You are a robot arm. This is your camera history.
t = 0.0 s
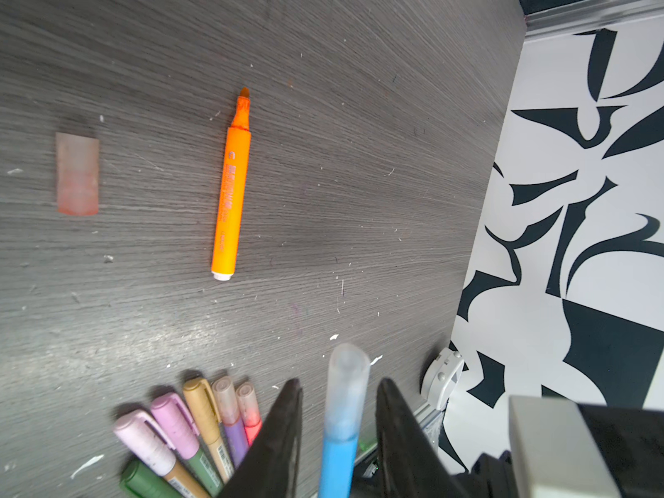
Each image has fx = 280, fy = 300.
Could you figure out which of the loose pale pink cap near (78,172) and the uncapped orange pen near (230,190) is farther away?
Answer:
The uncapped orange pen
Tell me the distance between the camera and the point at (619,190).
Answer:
~18.1 in
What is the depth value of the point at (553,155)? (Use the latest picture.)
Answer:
~20.6 in
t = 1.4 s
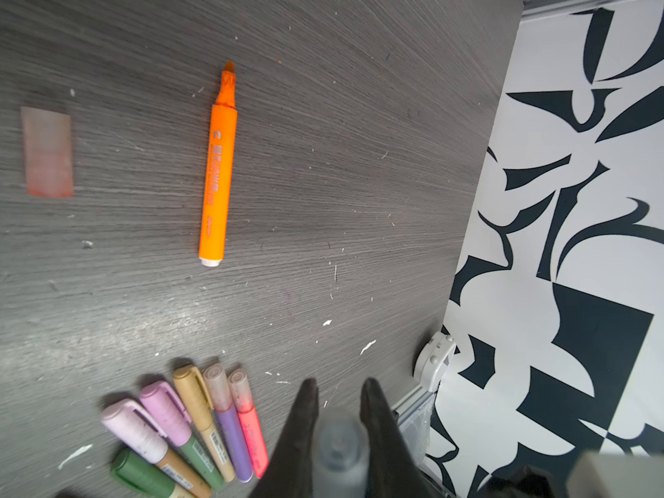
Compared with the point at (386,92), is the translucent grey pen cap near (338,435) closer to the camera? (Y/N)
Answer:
Y
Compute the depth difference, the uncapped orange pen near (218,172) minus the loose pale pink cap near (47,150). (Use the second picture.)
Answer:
~2.2 in
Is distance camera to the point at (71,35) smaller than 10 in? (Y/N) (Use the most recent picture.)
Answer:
Y
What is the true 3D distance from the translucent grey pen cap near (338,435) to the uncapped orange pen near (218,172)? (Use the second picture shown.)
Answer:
~6.3 in
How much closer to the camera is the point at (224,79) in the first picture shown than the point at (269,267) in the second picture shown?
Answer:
2.6 in
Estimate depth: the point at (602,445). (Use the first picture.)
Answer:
~3.2 in
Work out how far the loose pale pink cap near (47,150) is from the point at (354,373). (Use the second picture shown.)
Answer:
~14.8 in
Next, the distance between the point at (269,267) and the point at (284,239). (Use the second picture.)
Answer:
~1.1 in
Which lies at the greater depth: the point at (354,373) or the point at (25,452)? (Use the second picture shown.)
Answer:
The point at (354,373)
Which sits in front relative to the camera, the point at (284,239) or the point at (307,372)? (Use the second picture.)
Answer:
The point at (284,239)
